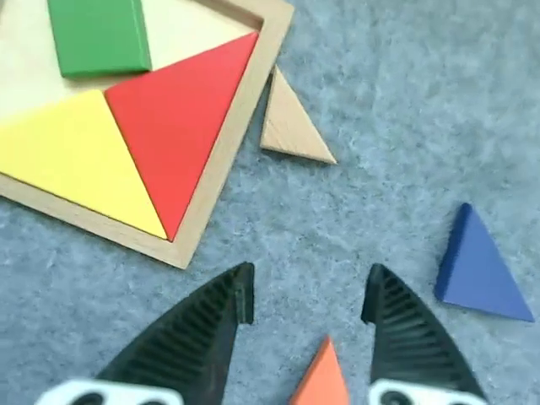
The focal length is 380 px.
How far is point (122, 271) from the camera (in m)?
0.174
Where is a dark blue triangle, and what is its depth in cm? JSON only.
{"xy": [482, 270], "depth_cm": 17.4}
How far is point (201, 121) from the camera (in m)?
0.158
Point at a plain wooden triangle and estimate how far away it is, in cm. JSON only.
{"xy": [290, 129], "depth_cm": 16.0}
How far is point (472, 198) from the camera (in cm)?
17.8
